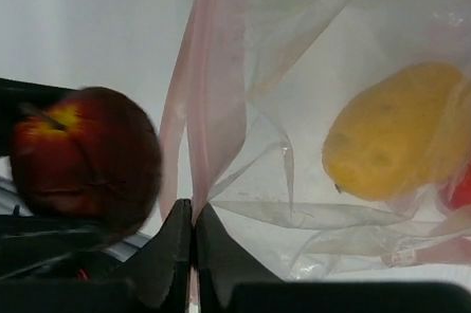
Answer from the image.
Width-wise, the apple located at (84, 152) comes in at 6.1 centimetres.
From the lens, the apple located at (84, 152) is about 15.2 centimetres away.
